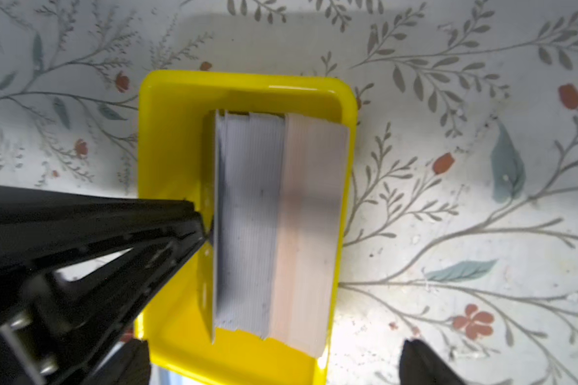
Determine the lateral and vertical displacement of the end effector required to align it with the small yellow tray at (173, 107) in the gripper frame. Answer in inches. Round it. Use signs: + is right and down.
[-2, -2]
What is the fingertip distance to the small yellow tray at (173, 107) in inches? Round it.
4
